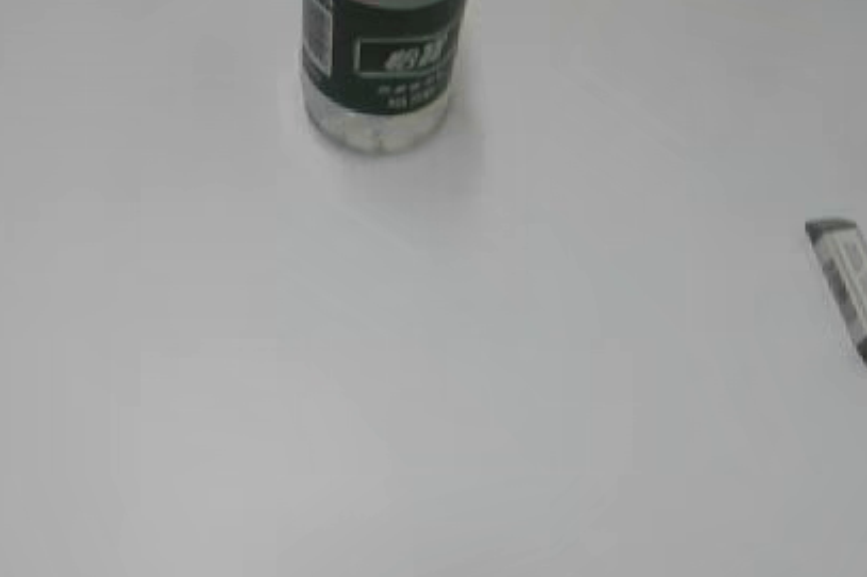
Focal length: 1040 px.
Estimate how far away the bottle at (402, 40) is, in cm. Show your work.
Real size ~ 5.4 cm
Endpoints: (303, 39), (456, 42)
Size in pixels = sqrt((456 - 303)**2 + (42 - 39)**2) = 153 px
Distance from the camera = focal length * real size / size in pixels = 1040 * 5.4 / 153 = 36.7 cm
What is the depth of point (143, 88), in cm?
41.2
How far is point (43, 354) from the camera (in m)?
0.36
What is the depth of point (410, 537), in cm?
34.8
